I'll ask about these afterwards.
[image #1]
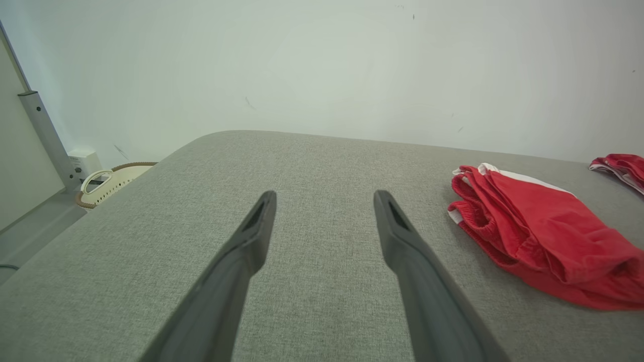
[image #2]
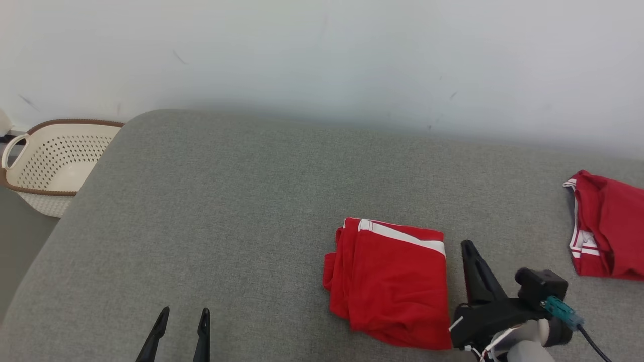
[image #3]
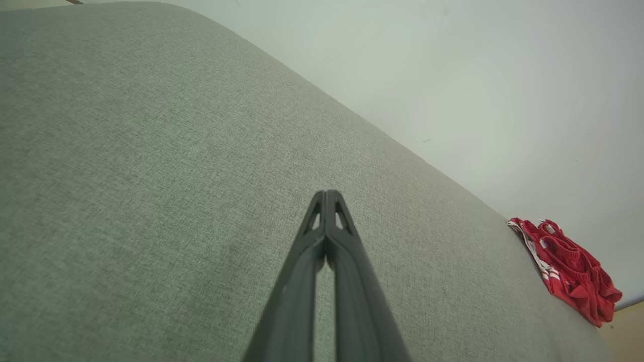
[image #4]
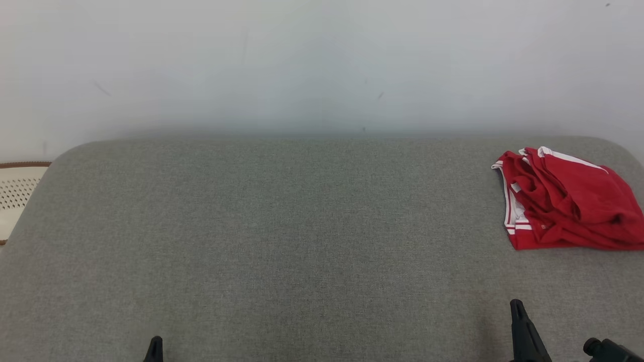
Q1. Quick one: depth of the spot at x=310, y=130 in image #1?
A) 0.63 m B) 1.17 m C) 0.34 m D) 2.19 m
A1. A

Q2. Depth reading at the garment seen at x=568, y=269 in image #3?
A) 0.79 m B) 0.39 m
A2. B

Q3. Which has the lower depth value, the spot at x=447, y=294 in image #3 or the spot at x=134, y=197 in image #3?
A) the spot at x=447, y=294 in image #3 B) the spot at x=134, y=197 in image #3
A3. B

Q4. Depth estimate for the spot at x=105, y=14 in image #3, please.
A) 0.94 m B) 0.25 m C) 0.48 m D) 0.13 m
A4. B

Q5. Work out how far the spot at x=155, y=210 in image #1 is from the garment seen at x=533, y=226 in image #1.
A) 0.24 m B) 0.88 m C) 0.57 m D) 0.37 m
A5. D

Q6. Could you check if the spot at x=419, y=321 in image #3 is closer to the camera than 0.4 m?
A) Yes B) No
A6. A

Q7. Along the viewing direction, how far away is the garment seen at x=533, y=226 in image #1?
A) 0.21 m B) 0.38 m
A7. A

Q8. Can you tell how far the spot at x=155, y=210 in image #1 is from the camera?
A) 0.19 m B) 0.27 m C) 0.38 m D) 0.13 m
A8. B

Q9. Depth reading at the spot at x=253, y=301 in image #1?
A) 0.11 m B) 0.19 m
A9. B

